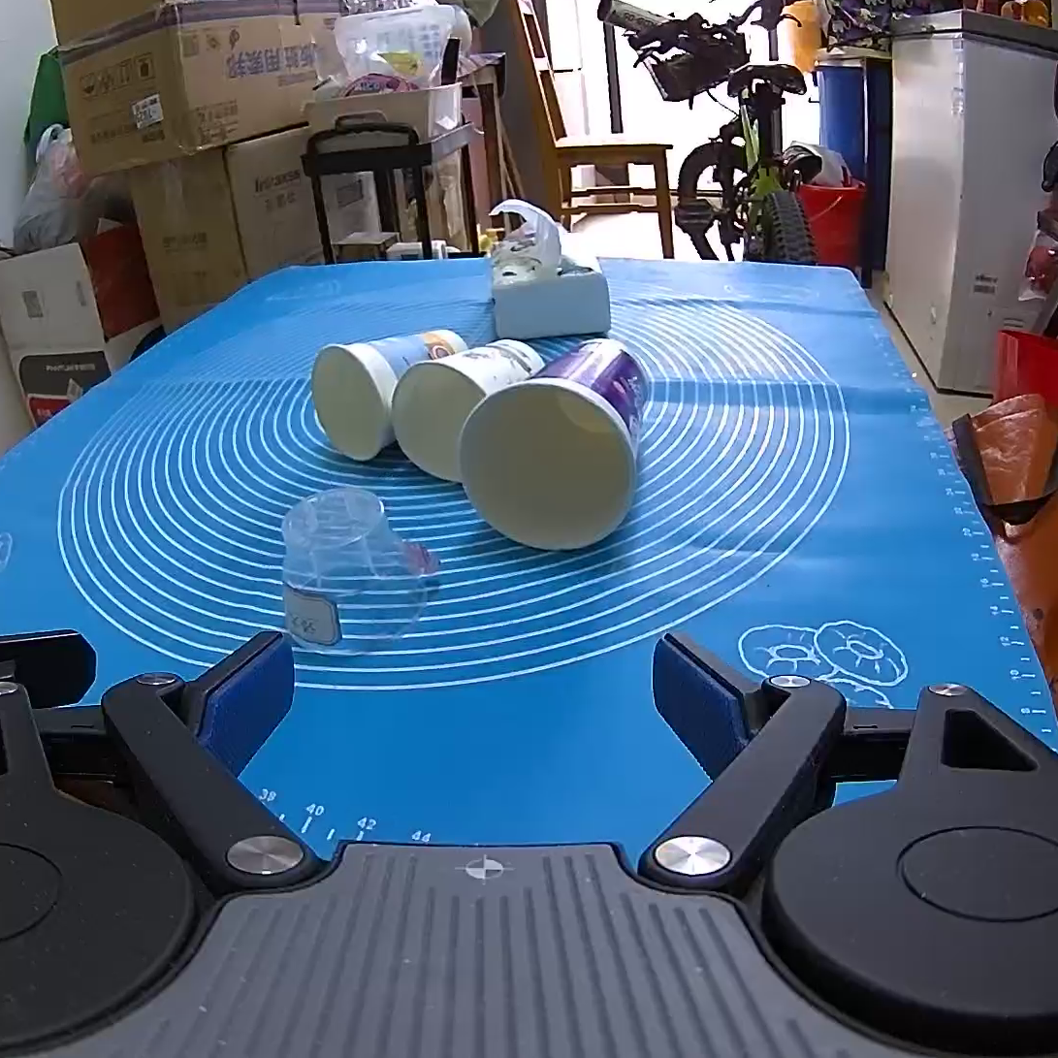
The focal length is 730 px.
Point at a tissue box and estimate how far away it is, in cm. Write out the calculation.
Pixel: (569, 303)
Edge pixels: (492, 299), (608, 290)
Apparent size = √((608 − 492)² + (299 − 290)²) = 116 px
Real size ≈ 8.8 cm
Depth = focal length × real size / apparent size = 730 × 8.8 / 116 = 55.4 cm
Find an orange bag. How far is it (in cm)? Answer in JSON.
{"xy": [1043, 491], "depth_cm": 55.4}
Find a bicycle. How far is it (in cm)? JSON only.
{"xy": [692, 53], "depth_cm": 137.6}
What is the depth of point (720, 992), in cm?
4.0
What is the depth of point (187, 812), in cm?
6.3
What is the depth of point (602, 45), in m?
2.67
